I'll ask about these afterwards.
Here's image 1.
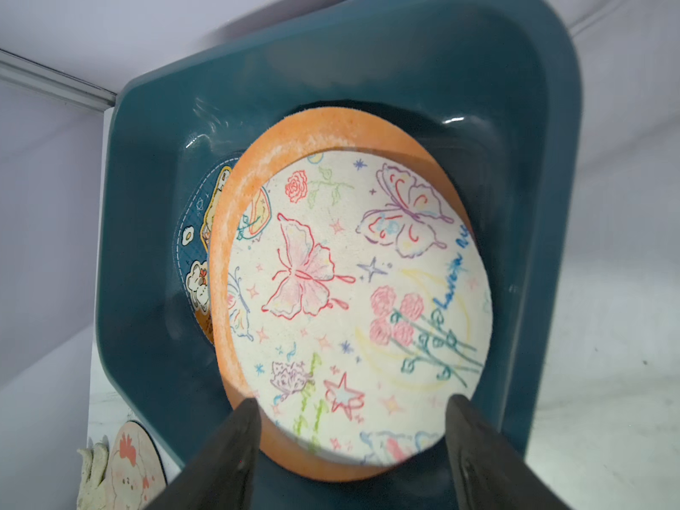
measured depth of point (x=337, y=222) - 166 mm
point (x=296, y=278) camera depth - 180 mm
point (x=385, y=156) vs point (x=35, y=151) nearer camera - point (x=385, y=156)
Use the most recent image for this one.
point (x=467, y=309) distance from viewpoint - 135 mm
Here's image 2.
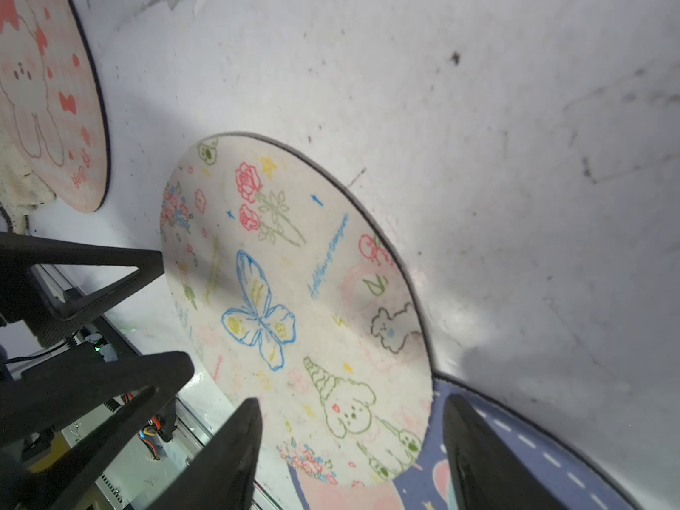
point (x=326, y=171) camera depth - 107 mm
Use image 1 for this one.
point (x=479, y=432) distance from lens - 75 mm
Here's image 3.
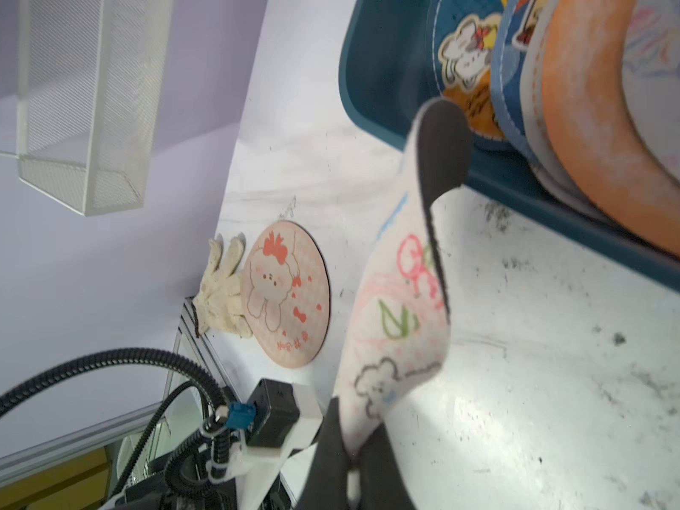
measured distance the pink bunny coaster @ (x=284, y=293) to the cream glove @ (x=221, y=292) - 160 mm
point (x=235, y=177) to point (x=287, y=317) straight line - 237 mm
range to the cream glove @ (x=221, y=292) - 479 mm
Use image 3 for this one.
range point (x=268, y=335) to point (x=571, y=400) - 331 mm
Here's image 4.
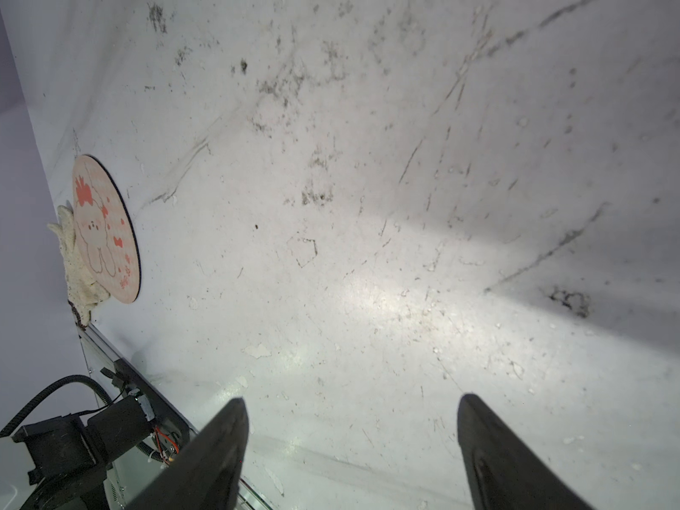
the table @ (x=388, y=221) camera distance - 145 mm
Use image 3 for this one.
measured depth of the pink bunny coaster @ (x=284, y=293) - 377 mm
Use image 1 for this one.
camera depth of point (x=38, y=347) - 488 mm
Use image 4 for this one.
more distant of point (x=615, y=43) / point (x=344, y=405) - point (x=344, y=405)
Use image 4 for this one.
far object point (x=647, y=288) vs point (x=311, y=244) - point (x=311, y=244)
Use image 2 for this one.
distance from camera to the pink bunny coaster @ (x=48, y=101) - 216 mm
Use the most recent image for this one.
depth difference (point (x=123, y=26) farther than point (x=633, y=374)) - 138 mm
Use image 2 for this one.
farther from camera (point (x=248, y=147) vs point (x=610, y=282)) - point (x=248, y=147)
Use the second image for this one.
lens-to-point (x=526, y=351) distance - 87 mm
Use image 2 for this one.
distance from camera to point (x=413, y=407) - 117 mm
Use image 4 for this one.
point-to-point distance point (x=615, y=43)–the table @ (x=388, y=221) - 97 mm
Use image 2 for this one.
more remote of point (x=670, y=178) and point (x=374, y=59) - point (x=374, y=59)
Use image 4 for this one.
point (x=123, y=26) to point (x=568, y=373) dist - 373 mm
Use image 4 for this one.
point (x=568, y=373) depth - 115 mm
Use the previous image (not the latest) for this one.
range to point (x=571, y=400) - 179 mm
